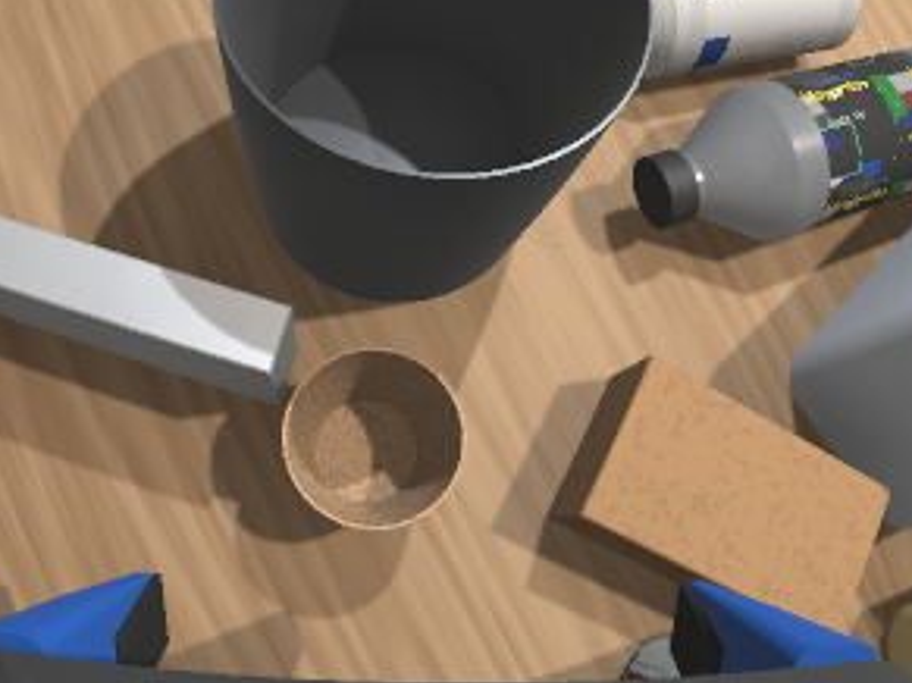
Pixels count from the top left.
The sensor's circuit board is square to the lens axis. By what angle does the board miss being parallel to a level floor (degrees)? 15
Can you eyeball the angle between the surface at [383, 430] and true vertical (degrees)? 89
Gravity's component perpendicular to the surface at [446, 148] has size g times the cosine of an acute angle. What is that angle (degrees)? 0
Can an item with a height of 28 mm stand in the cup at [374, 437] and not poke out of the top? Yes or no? yes
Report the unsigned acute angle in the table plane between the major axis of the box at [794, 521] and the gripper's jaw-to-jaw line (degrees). 26
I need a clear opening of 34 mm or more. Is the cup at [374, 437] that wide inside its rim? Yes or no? yes
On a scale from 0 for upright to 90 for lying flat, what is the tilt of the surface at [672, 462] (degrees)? 90
